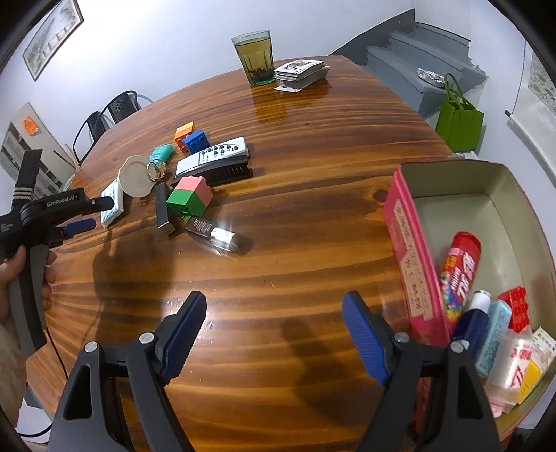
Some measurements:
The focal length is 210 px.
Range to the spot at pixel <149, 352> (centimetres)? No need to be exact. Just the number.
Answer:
6
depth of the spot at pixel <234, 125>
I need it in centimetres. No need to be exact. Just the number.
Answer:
32
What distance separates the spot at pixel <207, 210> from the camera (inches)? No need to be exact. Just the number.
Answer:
9
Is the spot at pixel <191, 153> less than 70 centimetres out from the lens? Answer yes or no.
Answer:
yes
